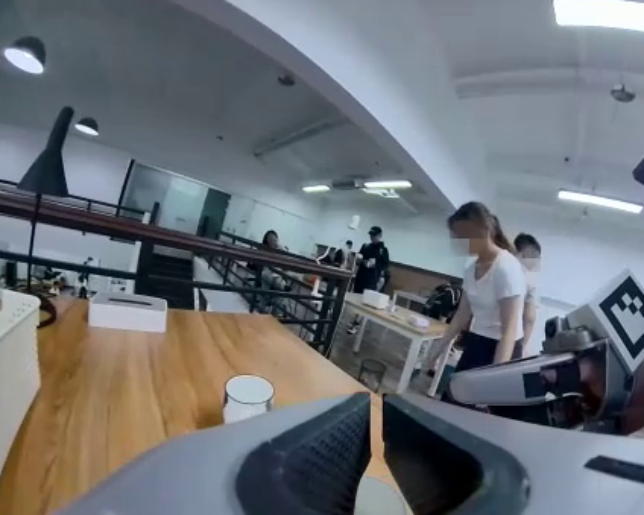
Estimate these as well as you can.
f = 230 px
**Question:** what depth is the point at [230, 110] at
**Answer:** 4128 millimeters.

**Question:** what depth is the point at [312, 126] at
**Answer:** 4069 millimeters.

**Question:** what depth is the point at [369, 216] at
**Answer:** 5813 millimeters.

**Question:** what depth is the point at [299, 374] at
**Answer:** 562 millimeters.

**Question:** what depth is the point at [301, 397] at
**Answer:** 461 millimeters.

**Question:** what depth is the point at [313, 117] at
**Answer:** 3841 millimeters.

